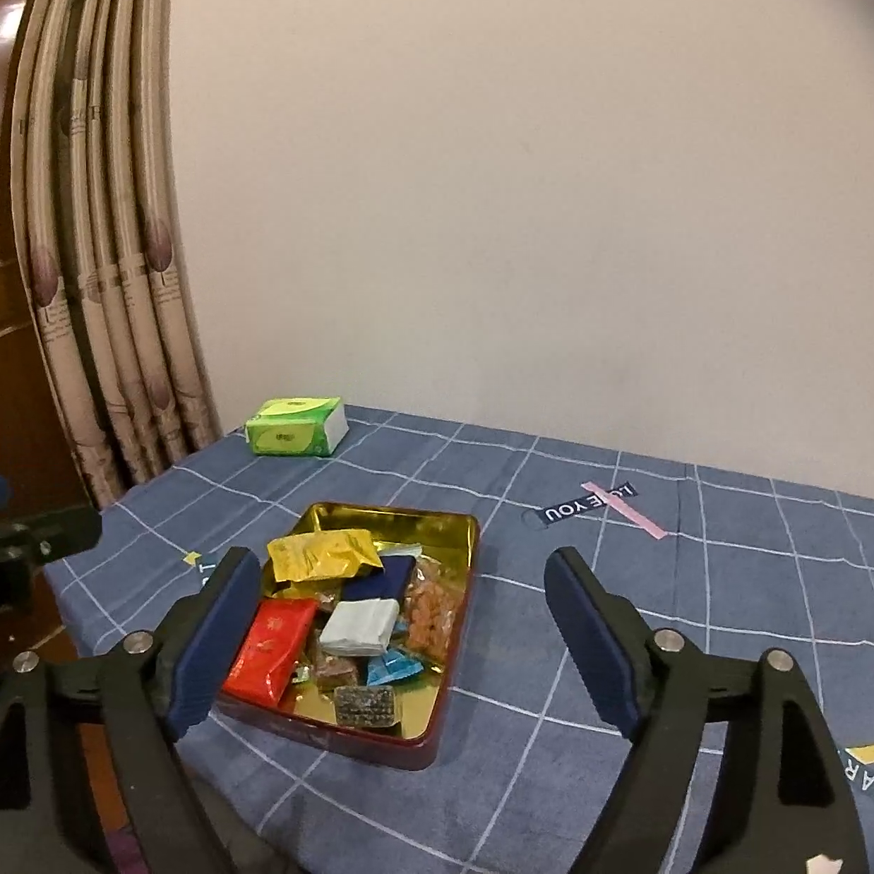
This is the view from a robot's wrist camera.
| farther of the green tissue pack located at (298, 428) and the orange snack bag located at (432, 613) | The green tissue pack |
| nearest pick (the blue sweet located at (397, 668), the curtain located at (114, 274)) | The blue sweet |
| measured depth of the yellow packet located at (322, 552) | 35.2 centimeters |
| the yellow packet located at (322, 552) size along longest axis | 9.6 centimeters |
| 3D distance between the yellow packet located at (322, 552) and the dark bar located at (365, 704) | 14.8 centimeters |
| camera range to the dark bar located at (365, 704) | 22.5 centimeters |
